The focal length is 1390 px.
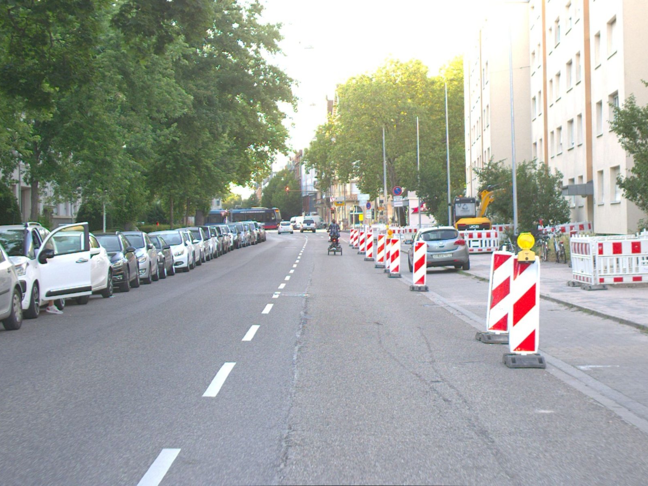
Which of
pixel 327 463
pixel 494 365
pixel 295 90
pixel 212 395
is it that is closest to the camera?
pixel 327 463

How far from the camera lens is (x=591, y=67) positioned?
206 ft

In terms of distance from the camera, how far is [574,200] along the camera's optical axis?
2504 inches

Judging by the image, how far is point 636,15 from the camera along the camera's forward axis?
161 ft

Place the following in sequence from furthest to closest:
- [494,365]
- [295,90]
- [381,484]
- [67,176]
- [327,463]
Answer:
[295,90] > [67,176] > [494,365] > [327,463] > [381,484]

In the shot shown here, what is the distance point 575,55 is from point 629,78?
17.5 metres

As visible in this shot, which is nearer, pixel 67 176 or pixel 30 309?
pixel 30 309

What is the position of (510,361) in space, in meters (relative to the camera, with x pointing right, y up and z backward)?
(2.12, -1.34, -15.80)

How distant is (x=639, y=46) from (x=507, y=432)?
40.7 meters

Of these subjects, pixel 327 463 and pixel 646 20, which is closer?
pixel 327 463

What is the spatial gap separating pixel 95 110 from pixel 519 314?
32.5 meters

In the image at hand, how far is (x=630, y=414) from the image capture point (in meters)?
11.3

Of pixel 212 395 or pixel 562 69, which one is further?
pixel 562 69

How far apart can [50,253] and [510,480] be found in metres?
17.1

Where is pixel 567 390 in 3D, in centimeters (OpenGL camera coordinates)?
(228, -138, -1299)

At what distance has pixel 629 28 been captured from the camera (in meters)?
50.2

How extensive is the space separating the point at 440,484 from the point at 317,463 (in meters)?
1.02

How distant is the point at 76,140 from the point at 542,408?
3779 cm

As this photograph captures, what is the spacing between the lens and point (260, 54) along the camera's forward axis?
7170 centimetres

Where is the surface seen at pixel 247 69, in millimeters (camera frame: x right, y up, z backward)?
(-4057, 9124, -73661)

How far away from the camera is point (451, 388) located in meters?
13.2

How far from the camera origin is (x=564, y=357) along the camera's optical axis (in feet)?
53.5

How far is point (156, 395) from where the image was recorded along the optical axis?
41.7 feet
